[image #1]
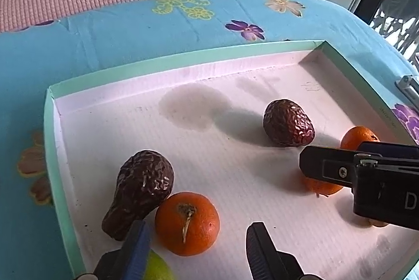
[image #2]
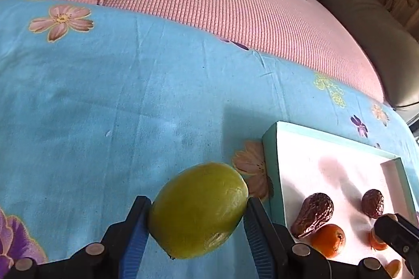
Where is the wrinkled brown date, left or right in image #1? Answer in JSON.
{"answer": "left"}
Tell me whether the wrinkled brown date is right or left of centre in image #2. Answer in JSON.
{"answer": "right"}
